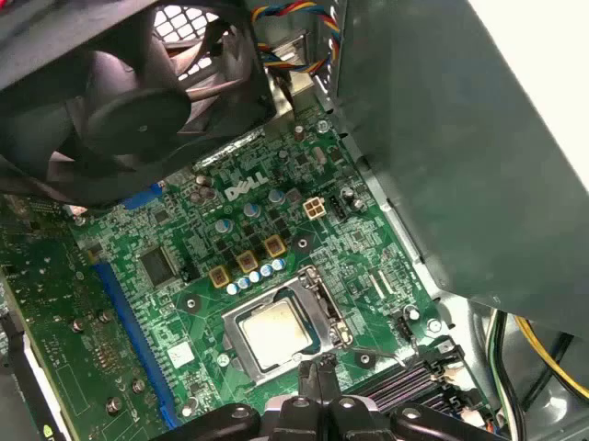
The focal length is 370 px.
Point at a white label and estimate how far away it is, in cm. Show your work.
Position in the image: (234, 192)
Endpoints: (226, 196), (262, 176)
Apparent size = sqrt((262 - 226)^2 + (196 - 176)^2) = 41 px
Real size ≈ 2.5 cm
Depth = focal length * real size / apparent size = 370 * 2.5 / 41 = 22.6 cm
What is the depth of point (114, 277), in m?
0.221
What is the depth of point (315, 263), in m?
0.215
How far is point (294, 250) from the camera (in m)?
0.215
